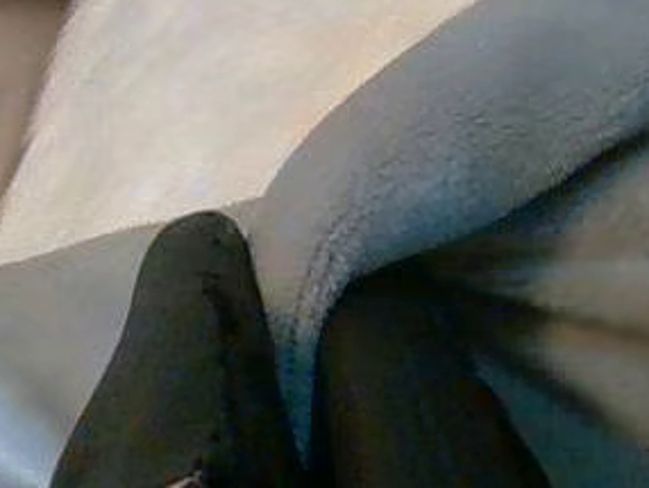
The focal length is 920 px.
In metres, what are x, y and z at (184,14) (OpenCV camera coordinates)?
(-0.123, -0.199, 0.790)

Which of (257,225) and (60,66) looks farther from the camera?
(60,66)

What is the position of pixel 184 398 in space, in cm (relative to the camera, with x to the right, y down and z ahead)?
(-1.0, 1.1, 6.7)

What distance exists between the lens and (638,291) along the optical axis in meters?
0.09

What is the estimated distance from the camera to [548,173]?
0.09m

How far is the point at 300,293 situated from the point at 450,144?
1.9 centimetres

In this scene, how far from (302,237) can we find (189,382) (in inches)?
0.70

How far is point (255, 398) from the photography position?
2.72 inches

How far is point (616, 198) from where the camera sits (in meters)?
0.09

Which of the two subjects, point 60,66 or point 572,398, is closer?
point 572,398

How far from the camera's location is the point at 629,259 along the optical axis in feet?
0.30

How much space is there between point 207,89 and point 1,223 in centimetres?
26.8

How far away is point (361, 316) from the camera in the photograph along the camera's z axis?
0.08m

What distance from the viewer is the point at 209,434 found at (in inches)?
2.56

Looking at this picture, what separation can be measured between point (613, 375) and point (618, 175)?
0.02 m

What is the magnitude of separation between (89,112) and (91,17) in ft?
0.59

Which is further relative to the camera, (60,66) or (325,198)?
(60,66)

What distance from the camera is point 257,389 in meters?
0.07

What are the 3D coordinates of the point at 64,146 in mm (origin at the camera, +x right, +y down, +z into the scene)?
(-235, -87, 811)

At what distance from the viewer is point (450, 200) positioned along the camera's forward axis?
82 millimetres
